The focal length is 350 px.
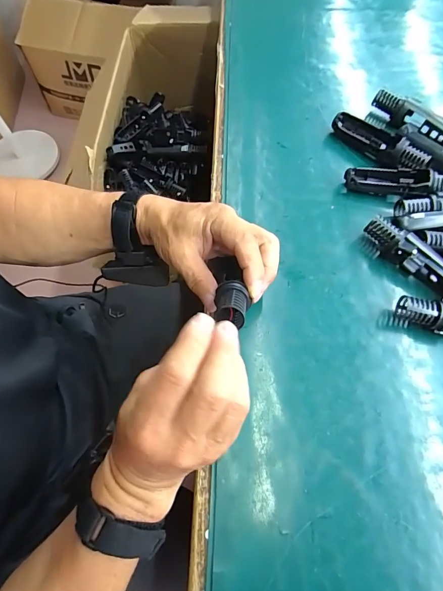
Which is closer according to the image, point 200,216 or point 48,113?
point 200,216

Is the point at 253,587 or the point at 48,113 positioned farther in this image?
the point at 48,113

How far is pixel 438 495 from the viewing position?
304mm

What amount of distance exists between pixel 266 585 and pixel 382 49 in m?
0.676

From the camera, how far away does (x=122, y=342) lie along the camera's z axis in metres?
0.533

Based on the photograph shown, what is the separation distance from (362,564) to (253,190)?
37.3 cm

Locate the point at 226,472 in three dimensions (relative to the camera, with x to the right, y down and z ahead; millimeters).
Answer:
(2, 151, 298)

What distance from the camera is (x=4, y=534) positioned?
0.968 ft

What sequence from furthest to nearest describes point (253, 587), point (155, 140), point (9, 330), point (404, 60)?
1. point (155, 140)
2. point (404, 60)
3. point (9, 330)
4. point (253, 587)

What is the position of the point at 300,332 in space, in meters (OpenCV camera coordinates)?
(0.077, 0.037, 0.359)

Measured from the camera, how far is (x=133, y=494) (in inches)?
9.76

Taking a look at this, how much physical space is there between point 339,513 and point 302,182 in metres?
0.347

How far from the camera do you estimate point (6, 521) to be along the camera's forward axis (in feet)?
0.959

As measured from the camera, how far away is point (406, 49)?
542 millimetres

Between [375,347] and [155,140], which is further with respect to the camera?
[155,140]

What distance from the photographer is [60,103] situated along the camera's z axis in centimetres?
146.0

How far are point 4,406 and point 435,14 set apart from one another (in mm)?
794

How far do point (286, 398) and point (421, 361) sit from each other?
0.442 ft

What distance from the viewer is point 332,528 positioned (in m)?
0.290

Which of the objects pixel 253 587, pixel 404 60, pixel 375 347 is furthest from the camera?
pixel 404 60

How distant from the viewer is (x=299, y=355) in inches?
13.74

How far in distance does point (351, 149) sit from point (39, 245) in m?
0.394

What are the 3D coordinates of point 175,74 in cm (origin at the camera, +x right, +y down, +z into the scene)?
(-12.5, -56.1, 88.9)
